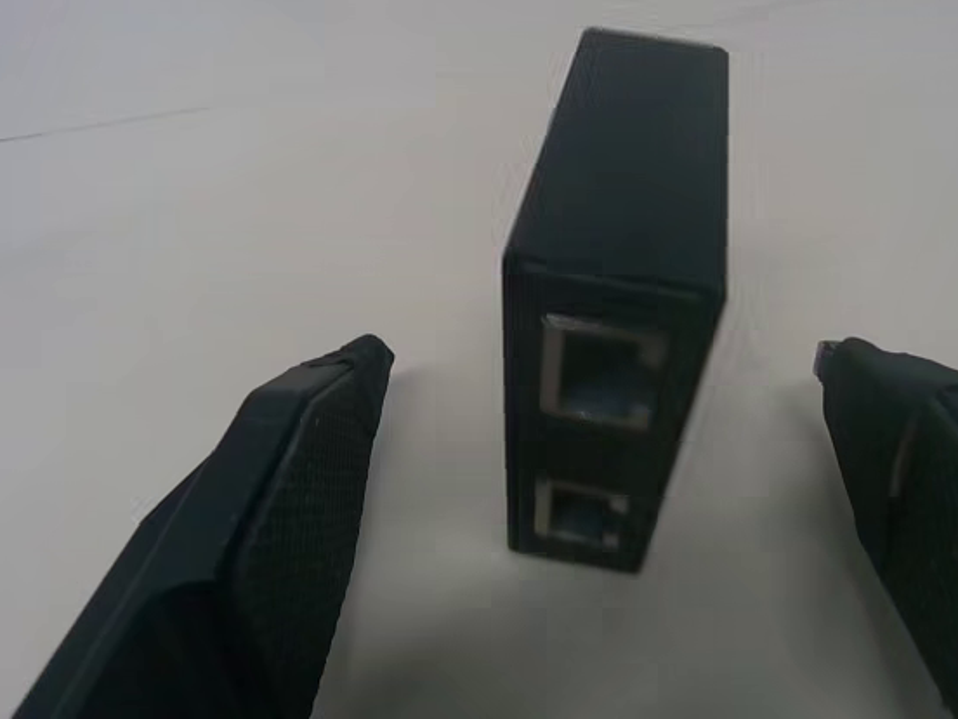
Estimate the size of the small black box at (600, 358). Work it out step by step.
Real span ≈ 7.4 cm
Opposite edges: (567, 561), (654, 37)
Span in pixels = √((654 − 567)² + (561 − 37)²) = 531 px
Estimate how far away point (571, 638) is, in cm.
9.0
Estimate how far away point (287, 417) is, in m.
0.069
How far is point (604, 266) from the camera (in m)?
0.063
